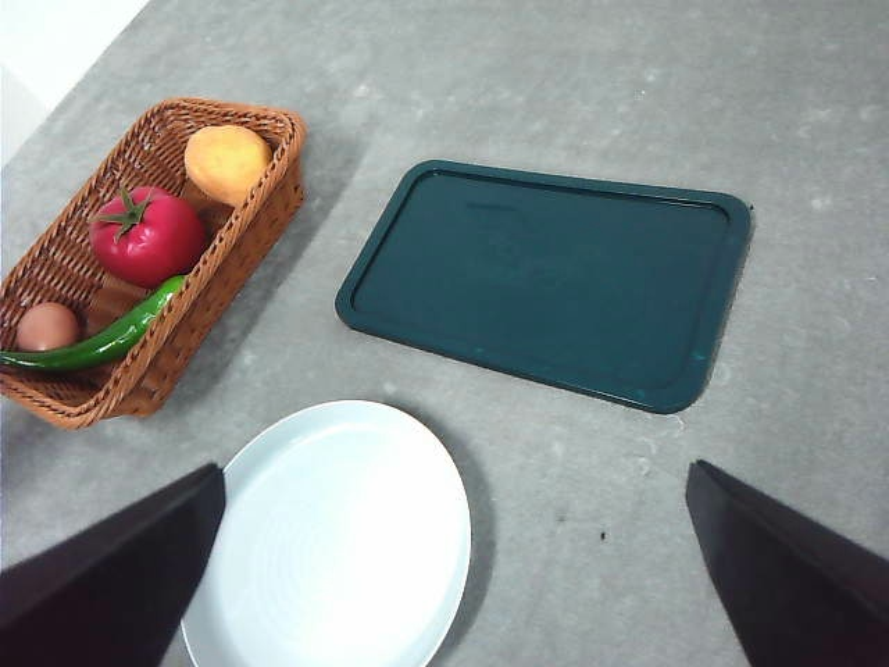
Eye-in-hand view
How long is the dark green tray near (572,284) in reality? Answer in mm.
266

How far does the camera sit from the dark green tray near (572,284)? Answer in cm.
42.5

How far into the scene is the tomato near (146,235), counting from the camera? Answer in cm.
47.9

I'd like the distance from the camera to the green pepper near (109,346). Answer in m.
0.479

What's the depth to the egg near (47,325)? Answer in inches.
19.5

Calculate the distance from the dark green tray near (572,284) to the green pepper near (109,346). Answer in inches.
13.8

